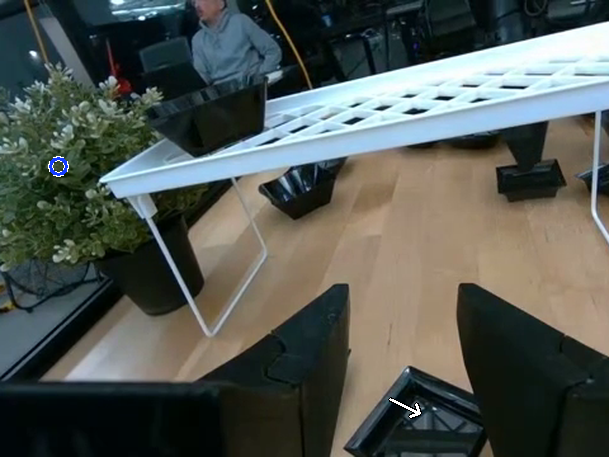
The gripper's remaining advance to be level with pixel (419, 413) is 87 millimetres.
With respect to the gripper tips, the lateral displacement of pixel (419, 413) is 20 millimetres right.
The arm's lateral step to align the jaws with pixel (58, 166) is 225 millimetres left.
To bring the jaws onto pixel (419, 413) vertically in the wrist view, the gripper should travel 120 millimetres down.
